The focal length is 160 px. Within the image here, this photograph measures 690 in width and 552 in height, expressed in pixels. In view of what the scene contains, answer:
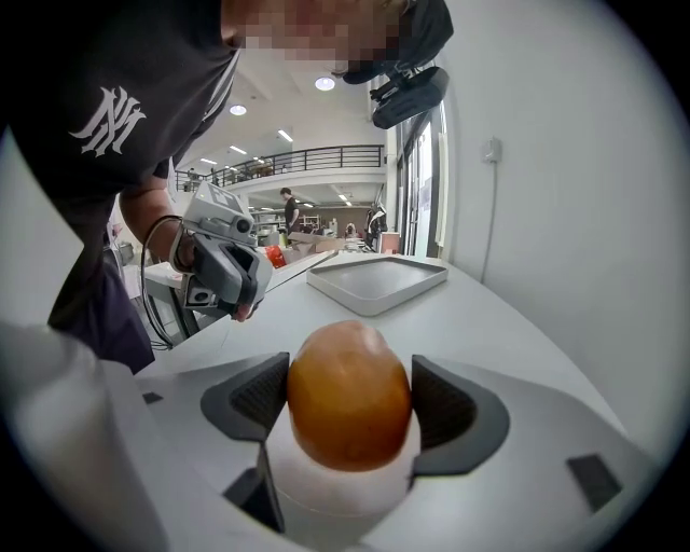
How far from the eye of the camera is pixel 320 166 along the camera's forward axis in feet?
16.277

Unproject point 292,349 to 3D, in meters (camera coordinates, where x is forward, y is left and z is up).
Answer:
(0.202, 0.074, -0.103)

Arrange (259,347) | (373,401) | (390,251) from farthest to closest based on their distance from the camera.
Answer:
(390,251)
(259,347)
(373,401)

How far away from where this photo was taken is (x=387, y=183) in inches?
155.25

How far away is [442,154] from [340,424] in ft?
7.173

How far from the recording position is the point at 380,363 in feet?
0.289

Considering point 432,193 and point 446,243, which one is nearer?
point 446,243

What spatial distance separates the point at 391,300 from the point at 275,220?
6.386m

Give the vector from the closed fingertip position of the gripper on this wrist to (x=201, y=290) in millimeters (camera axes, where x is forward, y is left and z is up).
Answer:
(36, 155, 35)

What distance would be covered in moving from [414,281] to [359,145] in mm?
5864

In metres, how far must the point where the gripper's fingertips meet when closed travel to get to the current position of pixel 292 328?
0.170

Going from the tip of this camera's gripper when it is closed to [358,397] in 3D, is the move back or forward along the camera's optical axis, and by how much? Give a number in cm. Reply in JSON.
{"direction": "back", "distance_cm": 3.6}

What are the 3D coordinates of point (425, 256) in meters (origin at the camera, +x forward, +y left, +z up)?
(2.001, -1.026, 0.238)

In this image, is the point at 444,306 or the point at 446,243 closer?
the point at 444,306

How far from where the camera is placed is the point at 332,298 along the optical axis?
35.4 cm

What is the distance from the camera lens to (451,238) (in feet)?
2.659

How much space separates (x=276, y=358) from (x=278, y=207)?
22.767 feet

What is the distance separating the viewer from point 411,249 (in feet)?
8.705

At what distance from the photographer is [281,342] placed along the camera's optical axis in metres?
0.215

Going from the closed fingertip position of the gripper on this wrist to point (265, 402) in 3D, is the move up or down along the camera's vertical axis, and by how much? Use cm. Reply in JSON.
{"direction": "down", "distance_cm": 1.9}

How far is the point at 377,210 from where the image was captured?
159.29 inches

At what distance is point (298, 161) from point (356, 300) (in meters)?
6.440

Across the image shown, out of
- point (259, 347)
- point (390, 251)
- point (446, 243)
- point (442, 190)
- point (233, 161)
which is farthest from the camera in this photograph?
point (233, 161)

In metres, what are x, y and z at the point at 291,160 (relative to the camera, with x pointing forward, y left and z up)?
(4.954, 2.008, 4.115)

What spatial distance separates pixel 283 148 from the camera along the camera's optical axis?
4.835 meters

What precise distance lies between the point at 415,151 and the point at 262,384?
10.983 feet

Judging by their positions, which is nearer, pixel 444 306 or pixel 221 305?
pixel 221 305
